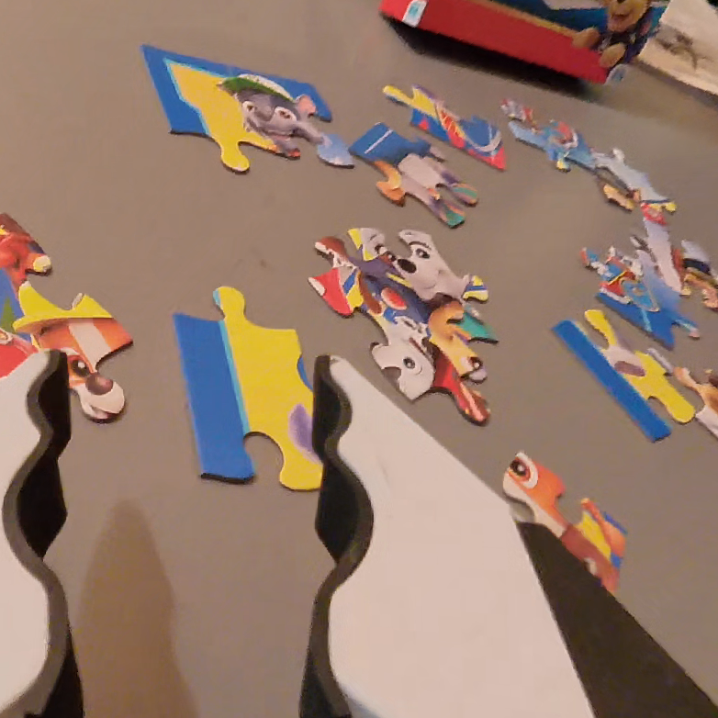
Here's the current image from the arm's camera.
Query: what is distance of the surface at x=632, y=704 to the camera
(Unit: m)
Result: 0.07 metres
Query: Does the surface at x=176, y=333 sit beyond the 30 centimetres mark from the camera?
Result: no
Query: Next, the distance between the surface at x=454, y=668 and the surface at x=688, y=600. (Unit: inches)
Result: 9 inches
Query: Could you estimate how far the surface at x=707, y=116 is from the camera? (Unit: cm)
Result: 67 centimetres
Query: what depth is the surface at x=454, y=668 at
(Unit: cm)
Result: 7 centimetres
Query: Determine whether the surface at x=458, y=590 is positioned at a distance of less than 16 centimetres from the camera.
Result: yes
